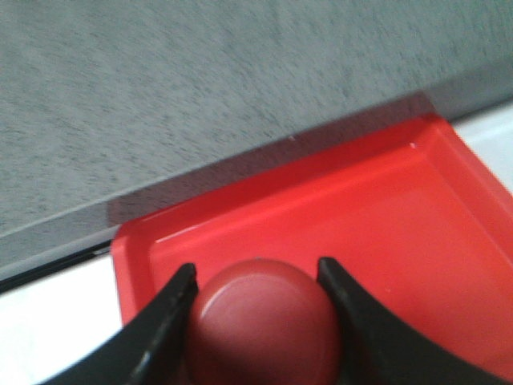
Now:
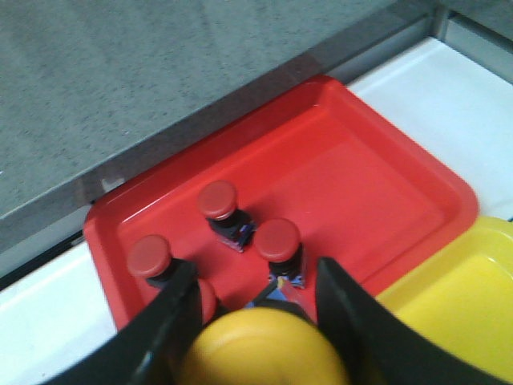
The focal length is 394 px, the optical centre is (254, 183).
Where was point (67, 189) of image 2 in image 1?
[101, 208]
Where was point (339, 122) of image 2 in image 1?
[437, 176]
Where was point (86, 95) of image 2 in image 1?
[139, 85]
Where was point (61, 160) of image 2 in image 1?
[98, 169]
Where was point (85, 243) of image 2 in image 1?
[110, 256]
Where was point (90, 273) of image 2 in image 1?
[109, 297]
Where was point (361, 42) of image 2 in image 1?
[490, 84]
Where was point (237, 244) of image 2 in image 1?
hidden
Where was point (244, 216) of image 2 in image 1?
hidden
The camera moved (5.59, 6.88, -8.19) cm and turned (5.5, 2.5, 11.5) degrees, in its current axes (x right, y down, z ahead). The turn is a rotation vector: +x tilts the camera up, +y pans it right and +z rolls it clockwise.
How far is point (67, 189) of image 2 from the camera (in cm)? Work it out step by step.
Match in image 1: (101, 208)
Lens distortion: small
With the camera's turn undone = (101, 208) rotated by (-5.5, -2.5, -11.5) degrees = (91, 280)
Disparity in y = 280 − 189 = 91 px
Pixels from centre = 280 − 183 = 97 px
Depth = (focal length × move down − pixels from centre × move ahead) ÷ disparity = (394 × 6.88 − 97 × (-8.19)) ÷ 91 = (2710.72 − (-794.43)) ÷ 91 = 3505.15 ÷ 91 = 38.5 cm
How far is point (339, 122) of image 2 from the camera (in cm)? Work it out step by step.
Match in image 1: (437, 176)
Lens distortion: small
With the camera's turn undone = (437, 176) rotated by (-5.5, -2.5, -11.5) degrees = (415, 179)
Disparity in x = 415 − 339 = 76 px
Pixels from centre = 415 − 254 = 161 px
Depth = (focal length × move right − pixels from centre × move ahead) ÷ disparity = (394 × 5.59 − 161 × (-8.19)) ÷ 76 = (2202.46 − (-1318.59)) ÷ 76 = 3521.05 ÷ 76 = 46.3 cm
